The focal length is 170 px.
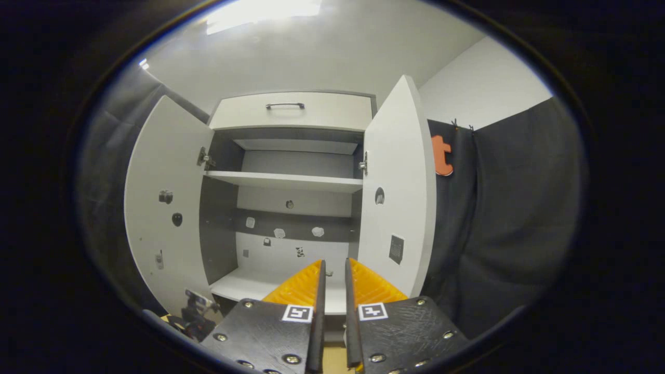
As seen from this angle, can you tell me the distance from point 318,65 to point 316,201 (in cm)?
162.3

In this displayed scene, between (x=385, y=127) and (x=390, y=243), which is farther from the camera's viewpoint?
(x=385, y=127)

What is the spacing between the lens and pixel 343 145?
1.927 ft

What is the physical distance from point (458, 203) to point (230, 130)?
109.7 centimetres

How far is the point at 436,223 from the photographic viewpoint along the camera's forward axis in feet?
2.426

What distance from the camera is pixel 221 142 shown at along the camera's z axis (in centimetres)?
46.2

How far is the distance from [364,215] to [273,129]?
36.7 centimetres

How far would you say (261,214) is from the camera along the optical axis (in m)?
0.642

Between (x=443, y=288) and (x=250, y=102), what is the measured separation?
4.632 feet

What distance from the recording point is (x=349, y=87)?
1666mm

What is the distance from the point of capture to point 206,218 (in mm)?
416

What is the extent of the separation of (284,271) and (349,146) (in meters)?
0.635

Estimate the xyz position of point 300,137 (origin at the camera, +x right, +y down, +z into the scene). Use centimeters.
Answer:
(-10.5, -18.9, 49.1)

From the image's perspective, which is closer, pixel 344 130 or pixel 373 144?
pixel 373 144

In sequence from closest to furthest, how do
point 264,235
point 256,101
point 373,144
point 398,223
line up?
point 398,223 < point 373,144 < point 256,101 < point 264,235

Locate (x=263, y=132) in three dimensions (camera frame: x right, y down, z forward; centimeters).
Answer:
(-21.4, -20.1, 44.8)

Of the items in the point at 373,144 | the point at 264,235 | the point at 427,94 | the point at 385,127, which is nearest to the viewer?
the point at 385,127

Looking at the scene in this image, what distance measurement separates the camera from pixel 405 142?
0.673 ft

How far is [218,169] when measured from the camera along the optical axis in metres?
0.474

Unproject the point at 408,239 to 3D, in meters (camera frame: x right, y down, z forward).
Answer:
(0.092, 0.067, 0.183)

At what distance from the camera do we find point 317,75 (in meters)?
1.401

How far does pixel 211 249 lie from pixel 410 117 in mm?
663

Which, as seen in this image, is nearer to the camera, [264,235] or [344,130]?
[344,130]
